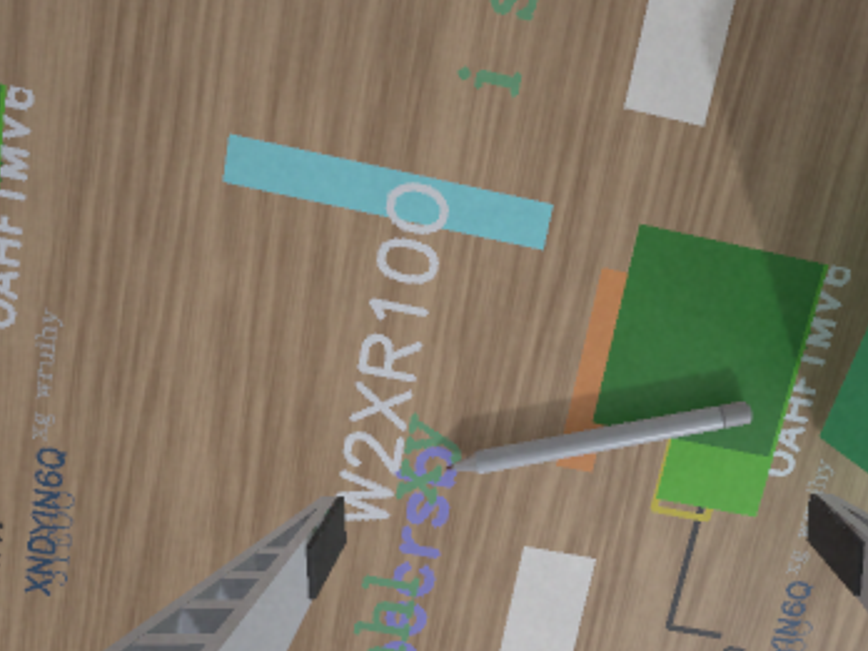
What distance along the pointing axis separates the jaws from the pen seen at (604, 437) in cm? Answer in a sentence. Projected onto the approach axis, the distance from the fingertips to the pen seen at (604, 437) comes to 7.0 cm.
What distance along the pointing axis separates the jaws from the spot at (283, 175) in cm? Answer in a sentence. Projected onto the approach axis, the distance from the fingertips to the spot at (283, 175) comes to 7.1 cm.
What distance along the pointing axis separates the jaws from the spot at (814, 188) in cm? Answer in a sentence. Projected onto the approach axis, the distance from the fingertips to the spot at (814, 188) comes to 7.7 cm.
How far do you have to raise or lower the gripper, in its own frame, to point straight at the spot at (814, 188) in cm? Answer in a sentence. Seen from the wrist camera, the spot at (814, 188) sits off the gripper axis vertically, at 6.8 cm up.
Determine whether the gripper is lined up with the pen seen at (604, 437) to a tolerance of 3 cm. yes
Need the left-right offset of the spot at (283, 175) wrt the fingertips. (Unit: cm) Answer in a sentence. The side-to-side move that centers the gripper on the spot at (283, 175) is 7.9 cm left.
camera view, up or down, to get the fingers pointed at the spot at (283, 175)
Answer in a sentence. In the camera picture, the jaws need to travel toward the spot at (283, 175) by going up.
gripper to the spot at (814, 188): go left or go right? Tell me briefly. The spot at (814, 188) lies to the gripper's right.
